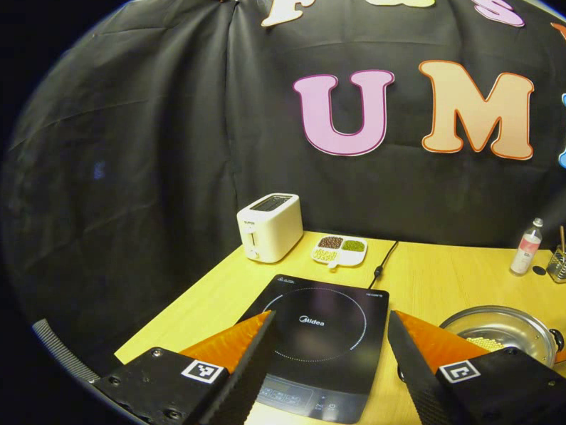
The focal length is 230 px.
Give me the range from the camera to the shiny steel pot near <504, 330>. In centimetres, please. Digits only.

19.6

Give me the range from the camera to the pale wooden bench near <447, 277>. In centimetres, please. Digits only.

43.9

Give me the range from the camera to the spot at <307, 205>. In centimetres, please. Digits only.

74.9

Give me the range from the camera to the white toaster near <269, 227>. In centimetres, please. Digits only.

58.8

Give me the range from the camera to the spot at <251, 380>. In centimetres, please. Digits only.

8.0

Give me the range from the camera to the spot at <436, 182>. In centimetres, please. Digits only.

51.5

